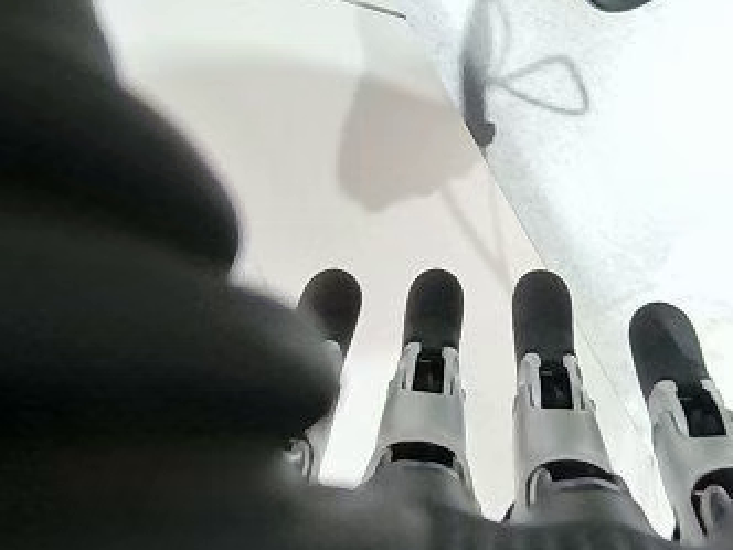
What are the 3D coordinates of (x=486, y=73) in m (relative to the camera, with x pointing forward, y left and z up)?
(0.567, -0.106, 0.176)

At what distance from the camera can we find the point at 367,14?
0.420 metres

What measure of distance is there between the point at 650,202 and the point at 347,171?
0.341 meters

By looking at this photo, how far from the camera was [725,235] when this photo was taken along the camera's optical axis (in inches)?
20.80

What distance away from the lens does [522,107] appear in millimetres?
563

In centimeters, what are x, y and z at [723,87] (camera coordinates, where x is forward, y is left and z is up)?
(50.6, -28.6, 15.1)

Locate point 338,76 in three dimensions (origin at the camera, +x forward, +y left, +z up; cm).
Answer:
(34.8, 1.4, 10.5)

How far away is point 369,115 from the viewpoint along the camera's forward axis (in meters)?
0.360

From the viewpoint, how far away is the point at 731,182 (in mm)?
518

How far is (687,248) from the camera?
1.774 ft

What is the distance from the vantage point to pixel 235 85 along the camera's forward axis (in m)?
0.262

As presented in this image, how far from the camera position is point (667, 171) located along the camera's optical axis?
1.749ft

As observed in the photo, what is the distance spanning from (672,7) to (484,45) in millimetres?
153

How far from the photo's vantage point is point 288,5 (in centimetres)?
33.0

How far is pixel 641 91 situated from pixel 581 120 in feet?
0.171
